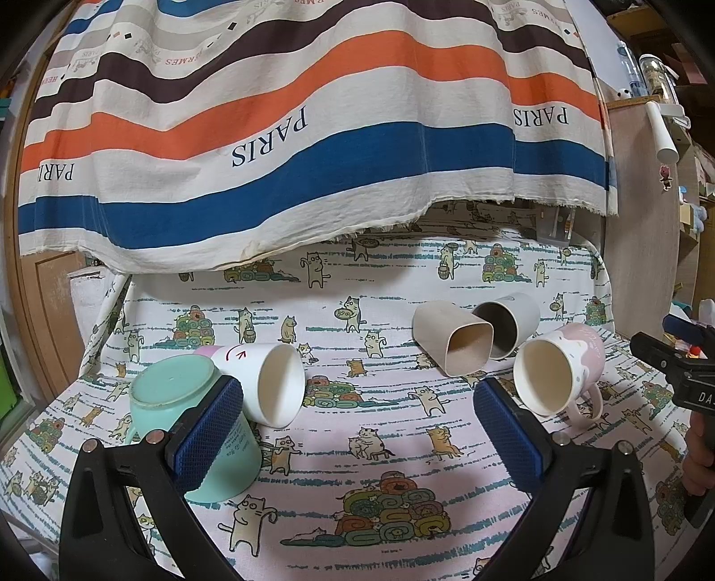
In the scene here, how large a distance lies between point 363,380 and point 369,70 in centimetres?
36.4

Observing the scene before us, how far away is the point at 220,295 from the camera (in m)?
0.37

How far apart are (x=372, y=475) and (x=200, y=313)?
333 millimetres

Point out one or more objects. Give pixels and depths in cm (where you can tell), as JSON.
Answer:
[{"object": "mint green cup", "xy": [179, 411]}, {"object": "grey cup", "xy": [510, 324]}, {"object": "cat-print cloth", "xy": [358, 492], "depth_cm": 16.5}, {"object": "pink-and-white mug", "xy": [563, 371], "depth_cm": 21.9}, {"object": "beige square cup", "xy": [452, 342]}, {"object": "striped towel", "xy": [313, 112], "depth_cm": 25.7}]

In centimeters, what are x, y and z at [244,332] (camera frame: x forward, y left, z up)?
(38.1, 16.6, -5.1)

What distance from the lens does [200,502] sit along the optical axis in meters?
0.14

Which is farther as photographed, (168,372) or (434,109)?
(434,109)

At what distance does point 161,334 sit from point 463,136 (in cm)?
54.1

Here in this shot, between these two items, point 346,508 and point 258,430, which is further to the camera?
point 258,430

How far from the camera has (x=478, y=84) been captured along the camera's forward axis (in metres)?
0.27

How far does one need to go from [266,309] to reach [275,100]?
30.2 centimetres

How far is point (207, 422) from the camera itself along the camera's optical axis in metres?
0.08

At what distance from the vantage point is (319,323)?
39.2 centimetres

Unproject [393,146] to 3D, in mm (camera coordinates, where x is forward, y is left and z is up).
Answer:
(256, -39, 159)

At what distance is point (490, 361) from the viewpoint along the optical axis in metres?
0.34

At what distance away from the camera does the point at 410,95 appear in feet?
0.82

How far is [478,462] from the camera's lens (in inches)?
7.13

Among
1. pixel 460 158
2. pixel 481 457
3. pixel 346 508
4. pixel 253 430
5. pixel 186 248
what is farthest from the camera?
pixel 460 158
